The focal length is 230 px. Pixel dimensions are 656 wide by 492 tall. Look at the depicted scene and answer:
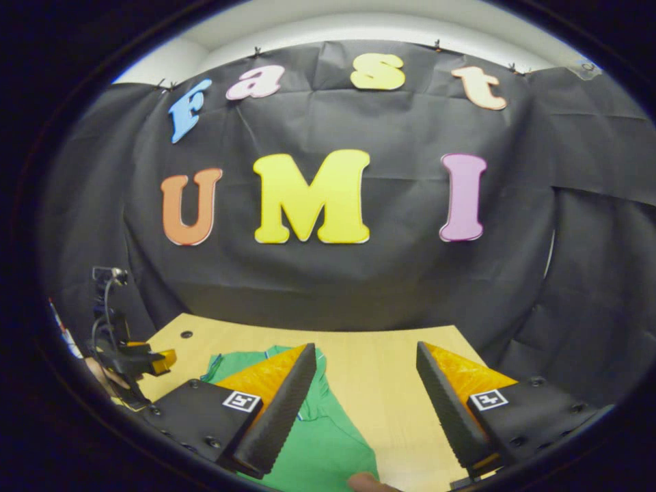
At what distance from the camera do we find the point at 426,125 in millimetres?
558

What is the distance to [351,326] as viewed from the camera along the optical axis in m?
0.676

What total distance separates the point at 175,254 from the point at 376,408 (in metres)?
0.865

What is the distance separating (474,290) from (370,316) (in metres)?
0.356

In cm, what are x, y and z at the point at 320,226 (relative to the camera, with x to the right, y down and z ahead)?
(-2.2, -6.3, 62.6)

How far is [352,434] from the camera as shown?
10.12 inches

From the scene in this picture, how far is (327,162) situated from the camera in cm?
60.4

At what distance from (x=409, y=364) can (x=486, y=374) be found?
527 millimetres

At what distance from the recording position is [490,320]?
0.607 metres

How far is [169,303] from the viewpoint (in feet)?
2.484

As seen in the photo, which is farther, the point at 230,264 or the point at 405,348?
the point at 230,264

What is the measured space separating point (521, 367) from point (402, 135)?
1112mm

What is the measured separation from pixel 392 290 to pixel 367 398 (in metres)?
0.358

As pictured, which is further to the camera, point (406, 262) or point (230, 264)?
point (230, 264)

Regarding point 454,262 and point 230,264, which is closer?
point 454,262

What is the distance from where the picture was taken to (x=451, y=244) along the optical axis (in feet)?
1.877

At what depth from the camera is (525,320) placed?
1.910ft

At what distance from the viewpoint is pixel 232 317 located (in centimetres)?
73.8

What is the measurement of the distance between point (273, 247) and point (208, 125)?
24.98 inches

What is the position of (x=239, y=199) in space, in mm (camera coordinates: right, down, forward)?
(-283, -173, 666)

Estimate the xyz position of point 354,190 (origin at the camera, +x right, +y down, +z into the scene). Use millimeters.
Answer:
(71, -175, 597)
